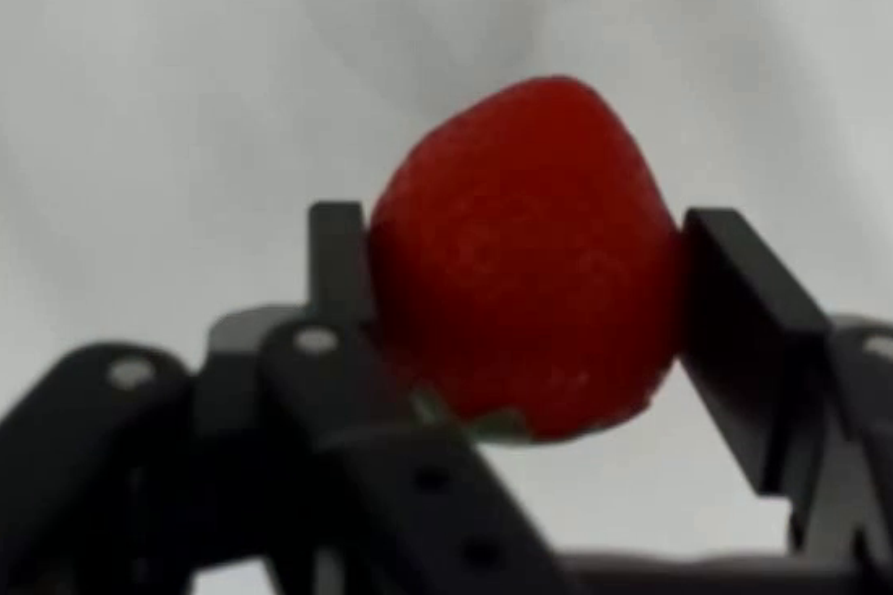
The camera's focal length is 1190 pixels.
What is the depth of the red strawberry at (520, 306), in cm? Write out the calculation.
Actual span ~ 4.6 cm
Opposite edges: (421, 141), (596, 433)
Apparent span = sqrt((596 - 421)**2 + (433 - 141)**2) = 340 px
Depth = focal length * actual span / apparent span = 1190 * 4.6 / 340 = 16.1 cm
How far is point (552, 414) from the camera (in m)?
0.156
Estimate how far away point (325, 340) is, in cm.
12.4
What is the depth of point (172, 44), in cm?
21.5
